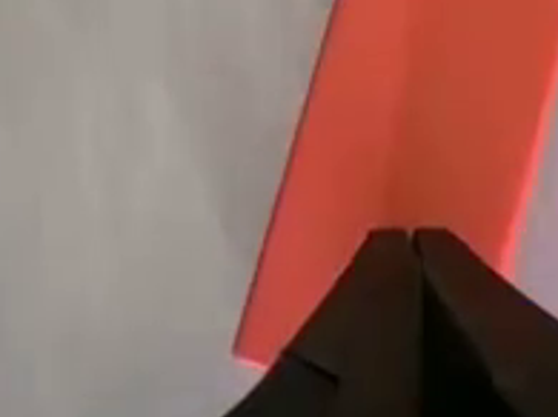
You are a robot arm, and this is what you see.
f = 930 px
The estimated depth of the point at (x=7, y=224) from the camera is 119 mm.
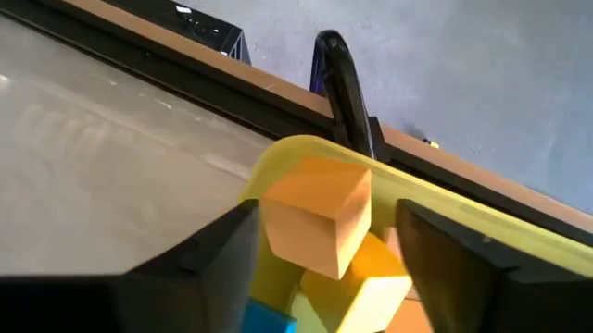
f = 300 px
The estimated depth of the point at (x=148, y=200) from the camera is 170 mm.
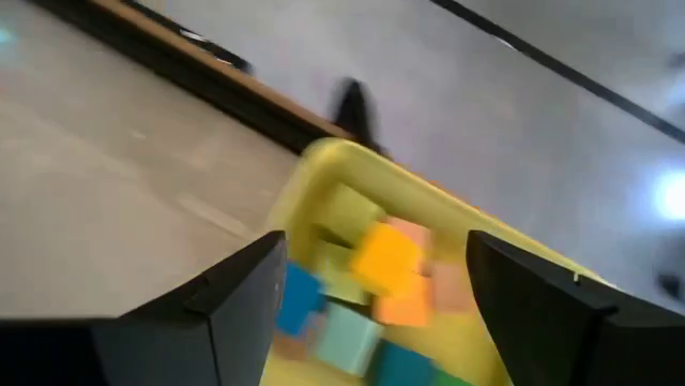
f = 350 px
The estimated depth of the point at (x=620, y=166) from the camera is 1423 mm.
